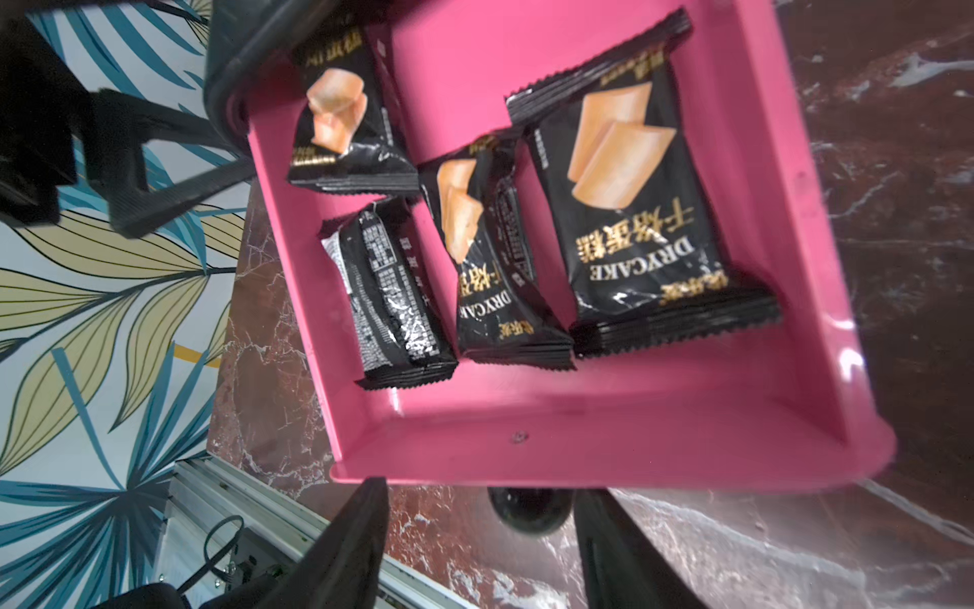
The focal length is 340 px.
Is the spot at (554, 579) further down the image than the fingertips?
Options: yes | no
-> yes
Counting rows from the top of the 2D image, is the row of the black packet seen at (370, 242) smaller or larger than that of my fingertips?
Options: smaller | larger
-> smaller
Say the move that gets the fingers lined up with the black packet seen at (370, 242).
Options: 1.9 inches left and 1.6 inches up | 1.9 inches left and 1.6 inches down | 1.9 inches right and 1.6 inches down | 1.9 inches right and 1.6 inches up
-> 1.9 inches left and 1.6 inches up
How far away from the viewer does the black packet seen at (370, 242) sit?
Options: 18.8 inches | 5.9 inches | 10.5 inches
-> 5.9 inches
